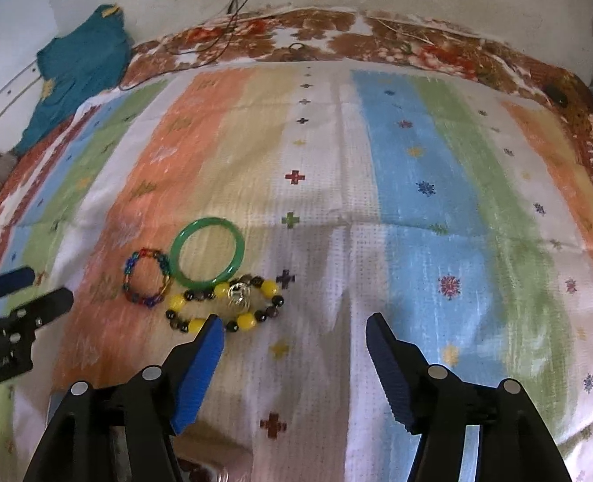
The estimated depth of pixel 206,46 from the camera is 57 cm.
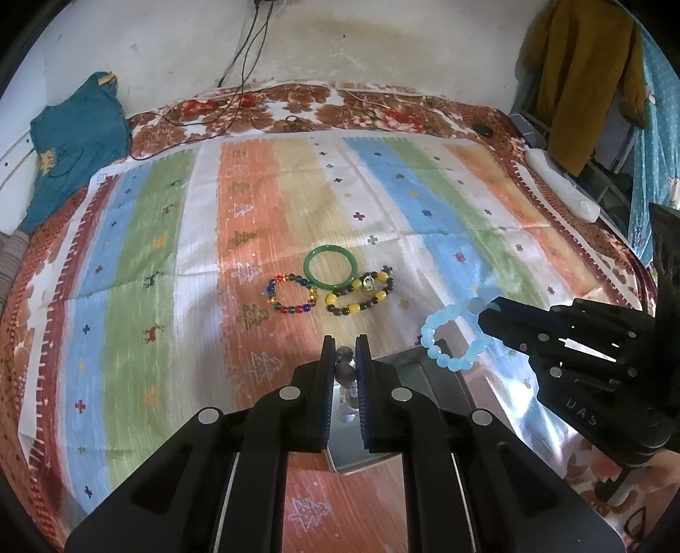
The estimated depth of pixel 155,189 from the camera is 41 cm.
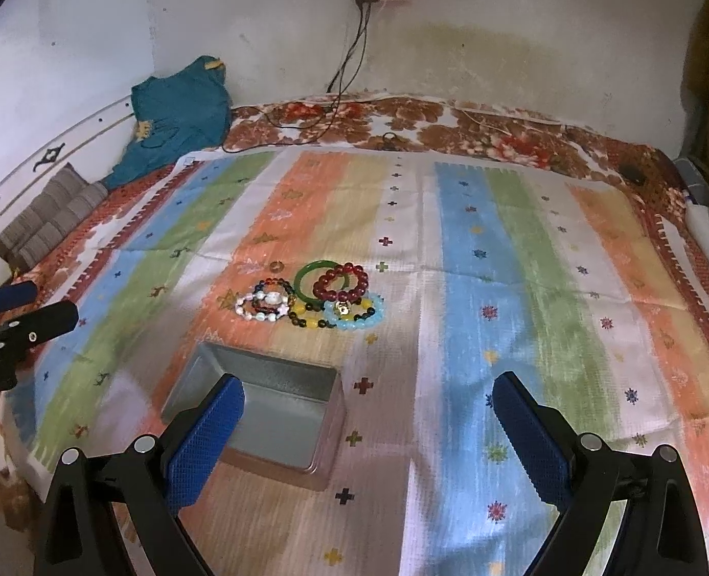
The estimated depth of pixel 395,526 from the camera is 20 cm.
